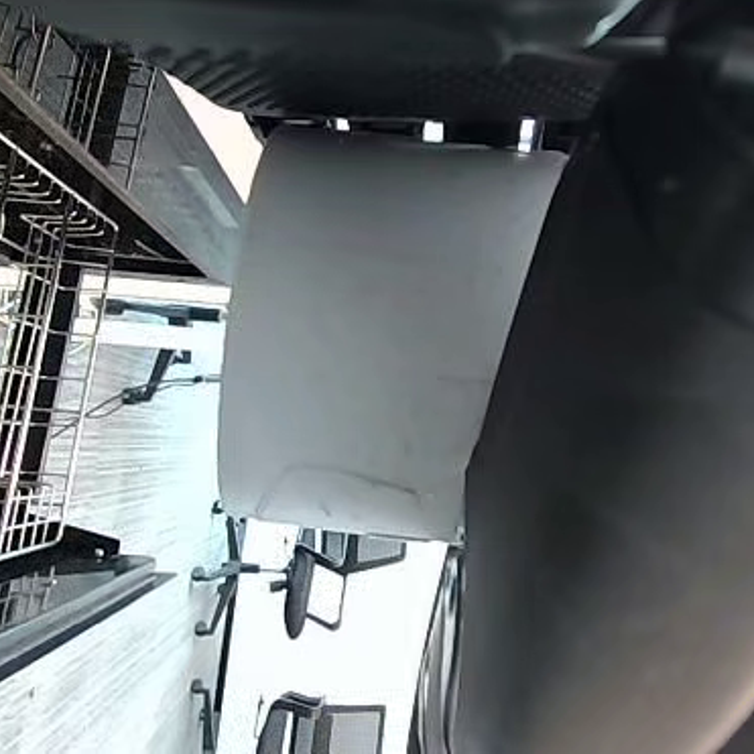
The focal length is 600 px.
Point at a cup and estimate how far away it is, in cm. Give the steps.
Location: (366, 330)
Edges: (324, 529), (415, 140)
Apparent span = √((415 - 324)² + (529 - 140)²) = 400 px
True span ≈ 5.8 cm
Distance = focal length · true span / apparent span = 600 · 5.8 / 400 = 8.7 cm
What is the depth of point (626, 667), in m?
0.058
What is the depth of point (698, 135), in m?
0.049
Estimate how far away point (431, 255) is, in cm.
8.2
